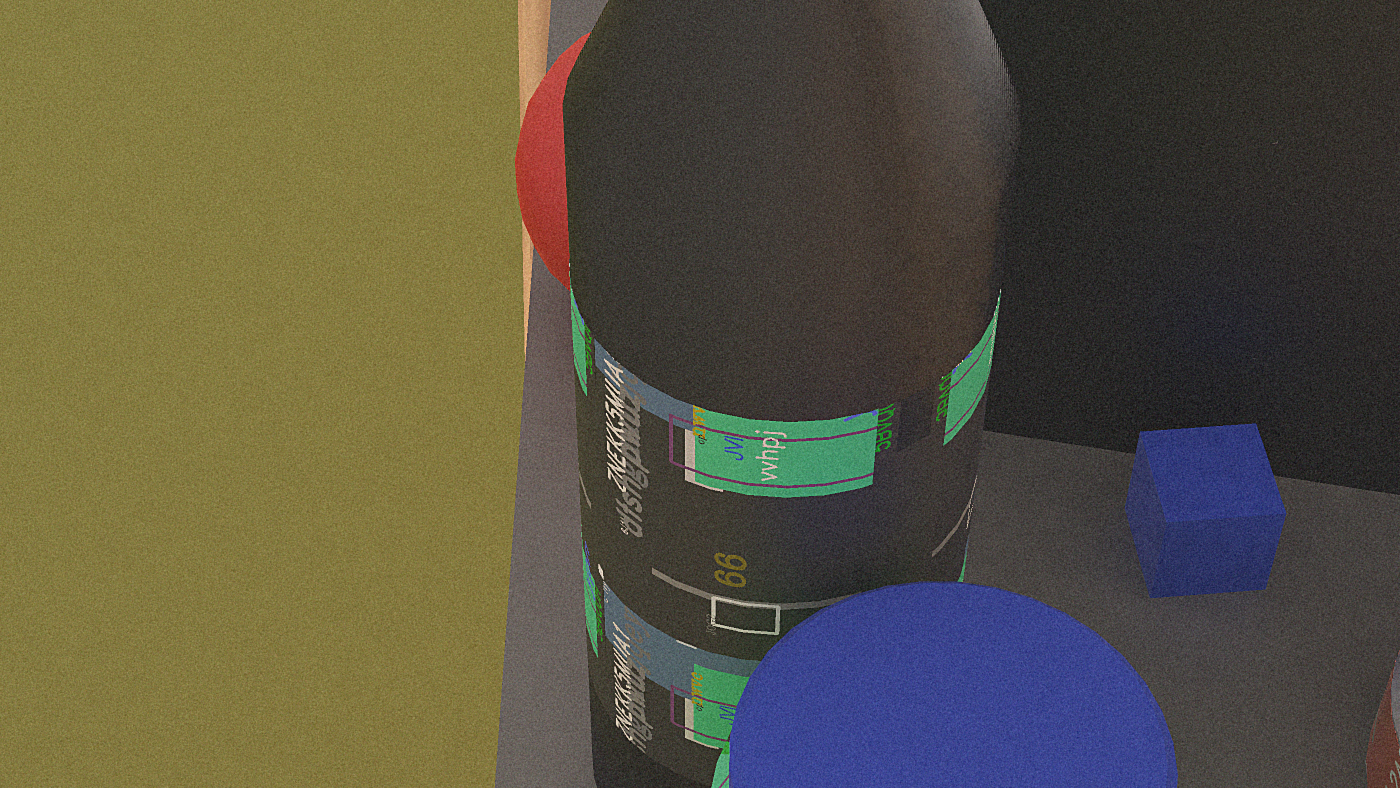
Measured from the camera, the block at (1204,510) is 22.2 inches away.
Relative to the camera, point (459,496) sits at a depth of 63.9 inches.
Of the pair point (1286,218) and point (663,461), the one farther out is point (1286,218).
